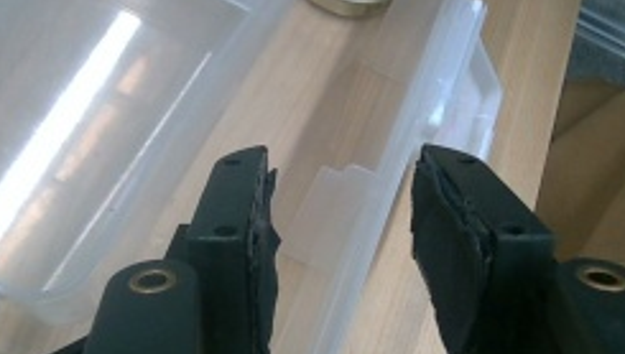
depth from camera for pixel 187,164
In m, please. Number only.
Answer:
0.270
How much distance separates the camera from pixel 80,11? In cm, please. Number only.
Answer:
29.3
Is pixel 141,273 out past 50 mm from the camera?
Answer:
yes
